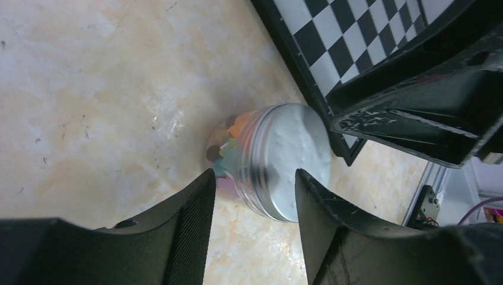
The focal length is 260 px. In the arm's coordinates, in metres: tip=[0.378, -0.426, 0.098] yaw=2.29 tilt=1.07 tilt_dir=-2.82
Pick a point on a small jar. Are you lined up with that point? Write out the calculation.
Small jar: at (267, 142)
Spot straight below the gripper: (245, 175)
Offset right in the image ≈ 0.011 m
Offset up in the image ≈ 0.021 m
Image right, in the arm's axes = (cos(yaw), sin(yaw)) = (cos(2.29), sin(2.29)) = (-0.659, 0.752)
Image up, in the arm's axes = (-sin(yaw), cos(yaw)) = (-0.752, -0.659)
Move = offset right × image right + offset up × image up = 0.011 × (-0.659, 0.752) + 0.021 × (-0.752, -0.659) = (-0.023, -0.006) m
Target = tip + move = (0.378, -0.426) + (-0.023, -0.006) = (0.355, -0.432) m
Distance to move = √((-0.023)² + (-0.006)²) = 0.024 m
Lined up (within 0.02 m)? 0.024 ≥ 0.02, so no
